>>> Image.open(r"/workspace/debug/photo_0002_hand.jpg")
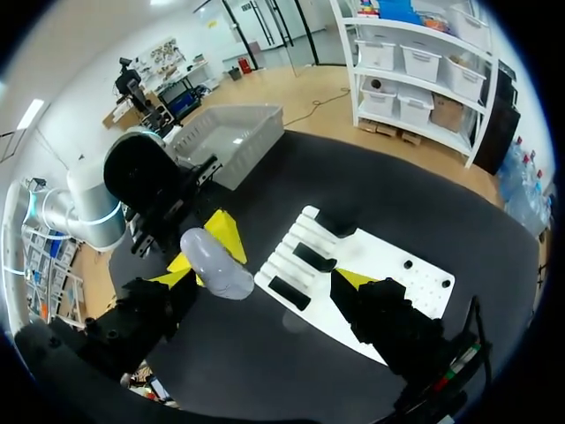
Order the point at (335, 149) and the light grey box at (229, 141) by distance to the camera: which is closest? The point at (335, 149)
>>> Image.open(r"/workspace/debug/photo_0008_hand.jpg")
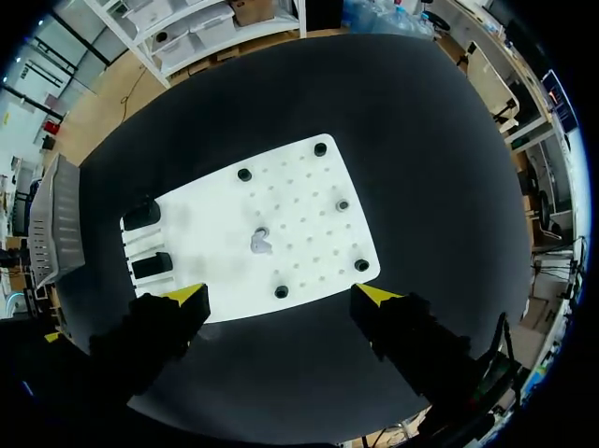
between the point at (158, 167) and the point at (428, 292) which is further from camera The point at (158, 167)
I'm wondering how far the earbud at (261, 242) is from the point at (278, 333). 10.8cm
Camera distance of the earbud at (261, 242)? 16.0cm
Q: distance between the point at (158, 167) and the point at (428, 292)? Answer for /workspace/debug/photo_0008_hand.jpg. 37.0cm
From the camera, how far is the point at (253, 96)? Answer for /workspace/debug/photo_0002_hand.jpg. 253.3cm
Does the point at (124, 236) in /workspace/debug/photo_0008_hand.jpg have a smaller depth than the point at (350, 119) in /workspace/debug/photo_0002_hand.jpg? Yes
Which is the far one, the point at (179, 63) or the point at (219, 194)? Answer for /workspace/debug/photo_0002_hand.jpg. The point at (179, 63)
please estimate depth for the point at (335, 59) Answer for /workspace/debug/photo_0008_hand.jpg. 20.9cm
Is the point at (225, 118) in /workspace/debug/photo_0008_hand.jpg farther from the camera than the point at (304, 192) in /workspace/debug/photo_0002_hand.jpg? No
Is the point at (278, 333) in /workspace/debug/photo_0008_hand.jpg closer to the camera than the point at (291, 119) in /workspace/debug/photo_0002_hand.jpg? Yes
